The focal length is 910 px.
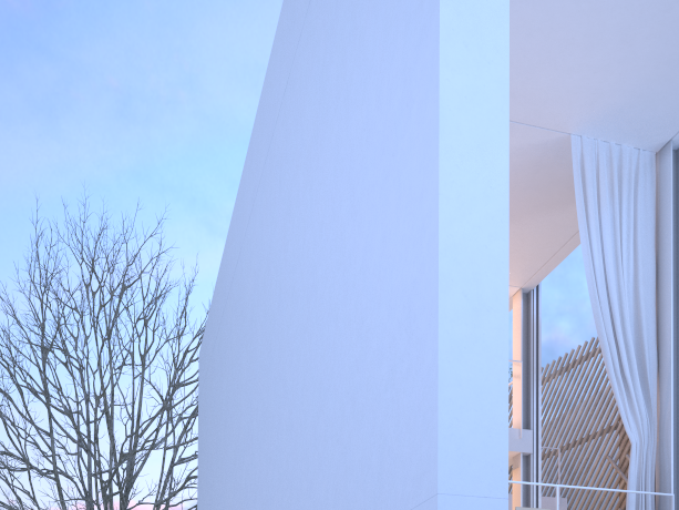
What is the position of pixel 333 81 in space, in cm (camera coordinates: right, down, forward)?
(-1, -60, 407)

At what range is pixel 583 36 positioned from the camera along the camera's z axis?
466 centimetres

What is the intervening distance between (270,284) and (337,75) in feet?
5.19

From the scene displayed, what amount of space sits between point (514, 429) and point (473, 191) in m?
4.18

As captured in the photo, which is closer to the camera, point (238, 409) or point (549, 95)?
point (549, 95)

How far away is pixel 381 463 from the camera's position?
2768mm

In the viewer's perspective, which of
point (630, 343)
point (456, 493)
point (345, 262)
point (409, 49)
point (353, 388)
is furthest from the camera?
point (630, 343)

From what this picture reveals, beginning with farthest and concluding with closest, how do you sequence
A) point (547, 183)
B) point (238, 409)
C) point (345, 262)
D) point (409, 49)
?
point (238, 409) → point (547, 183) → point (345, 262) → point (409, 49)

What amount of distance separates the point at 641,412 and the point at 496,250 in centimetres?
262

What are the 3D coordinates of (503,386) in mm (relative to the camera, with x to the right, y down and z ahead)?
(410, 300, 2388)

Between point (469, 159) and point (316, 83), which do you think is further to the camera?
point (316, 83)

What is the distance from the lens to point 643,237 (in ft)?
17.0

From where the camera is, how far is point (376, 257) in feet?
10.2

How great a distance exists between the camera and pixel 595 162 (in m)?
5.28

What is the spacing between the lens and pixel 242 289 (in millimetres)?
6663

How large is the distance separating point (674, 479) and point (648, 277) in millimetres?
1071

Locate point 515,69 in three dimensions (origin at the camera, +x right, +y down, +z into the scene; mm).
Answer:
(820, -790, 4885)

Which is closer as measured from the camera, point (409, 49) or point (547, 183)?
point (409, 49)

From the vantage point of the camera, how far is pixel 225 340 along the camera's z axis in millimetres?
7570

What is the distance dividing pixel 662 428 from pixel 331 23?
2376mm

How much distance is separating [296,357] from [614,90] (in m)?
2.00

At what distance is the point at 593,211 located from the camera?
16.9ft

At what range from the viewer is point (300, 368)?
4.25m
